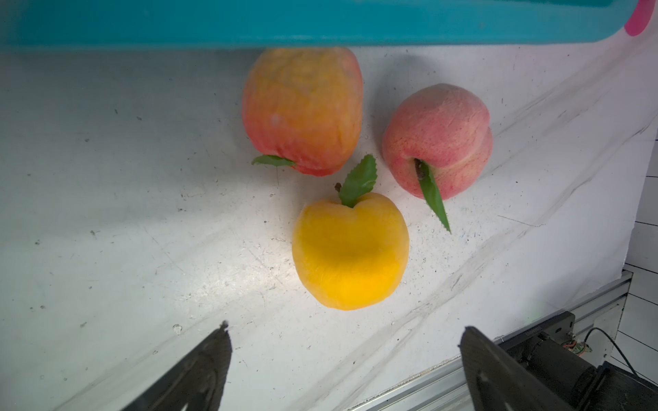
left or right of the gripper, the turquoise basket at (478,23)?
right
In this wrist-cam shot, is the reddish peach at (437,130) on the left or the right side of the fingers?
right
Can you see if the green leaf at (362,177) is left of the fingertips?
no
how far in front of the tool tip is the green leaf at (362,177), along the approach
7.3 cm
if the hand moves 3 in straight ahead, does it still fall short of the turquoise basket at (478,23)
no
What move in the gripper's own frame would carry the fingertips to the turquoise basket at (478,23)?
right: 4.8 cm; up: 10.5 cm; forward: 3.5 cm
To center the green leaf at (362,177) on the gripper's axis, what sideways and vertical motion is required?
right: 1.5 cm; up: 3.8 cm
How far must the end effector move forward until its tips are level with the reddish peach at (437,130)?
7.7 cm
